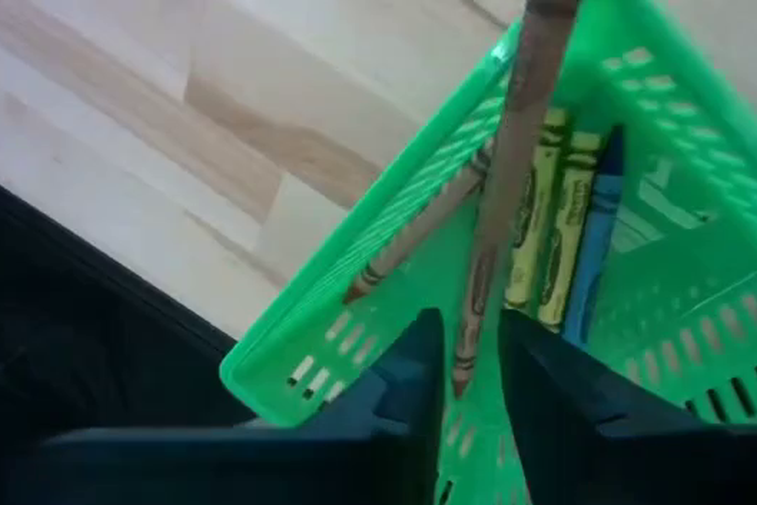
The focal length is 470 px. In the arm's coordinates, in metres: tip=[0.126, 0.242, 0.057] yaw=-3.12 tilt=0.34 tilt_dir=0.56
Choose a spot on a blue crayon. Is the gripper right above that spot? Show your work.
Blue crayon: at (608, 180)
Going straight down, the gripper lands at: (516, 233)
Offset right in the picture: about 0.025 m
Offset up in the picture: about 0.019 m
Picture right, in the arm's axes = (cos(yaw), sin(yaw)) = (cos(-3.12), sin(-3.12)) = (-1.000, -0.022)
Picture up, in the arm's axes = (-sin(yaw), cos(yaw)) = (0.022, -1.000)
Move = offset right * picture right + offset up * picture up = 0.025 * (-1.000, -0.022) + 0.019 * (0.022, -1.000) = (-0.025, -0.020) m
Goal = tip + move = (0.126, 0.242) + (-0.025, -0.020) = (0.101, 0.222) m
Distance to move = sqrt((-0.025)^2 + (-0.020)^2) = 0.032 m
Lined up (within 0.02 m)? 0.032 >= 0.02, so no
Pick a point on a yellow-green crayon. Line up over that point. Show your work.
Yellow-green crayon: at (584, 142)
Going straight down, the gripper lands at: (516, 233)
Offset right in the picture: about 0.017 m
Offset up in the picture: about 0.030 m
Picture right, in the arm's axes = (cos(yaw), sin(yaw)) = (cos(-3.12), sin(-3.12)) = (-1.000, -0.022)
Picture up, in the arm's axes = (-sin(yaw), cos(yaw)) = (0.022, -1.000)
Move = offset right * picture right + offset up * picture up = 0.017 * (-1.000, -0.022) + 0.030 * (0.022, -1.000) = (-0.016, -0.030) m
Goal = tip + move = (0.126, 0.242) + (-0.016, -0.030) = (0.110, 0.212) m
Distance to move = sqrt((-0.016)^2 + (-0.030)^2) = 0.034 m
Lined up before moving (within 0.02 m)? 0.034 >= 0.02, so no
